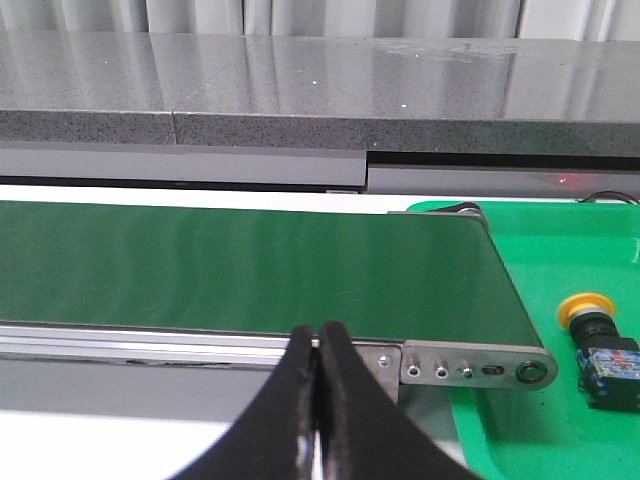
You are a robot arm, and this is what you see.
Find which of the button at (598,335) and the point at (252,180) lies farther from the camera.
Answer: the point at (252,180)
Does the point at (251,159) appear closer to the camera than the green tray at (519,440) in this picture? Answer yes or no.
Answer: no
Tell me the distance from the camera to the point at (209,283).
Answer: approximately 0.313 m
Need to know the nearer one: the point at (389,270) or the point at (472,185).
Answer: the point at (389,270)
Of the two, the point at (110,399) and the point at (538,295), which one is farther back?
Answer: the point at (538,295)
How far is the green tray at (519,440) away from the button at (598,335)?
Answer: approximately 0.098 m
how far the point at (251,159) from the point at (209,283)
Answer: approximately 0.302 m
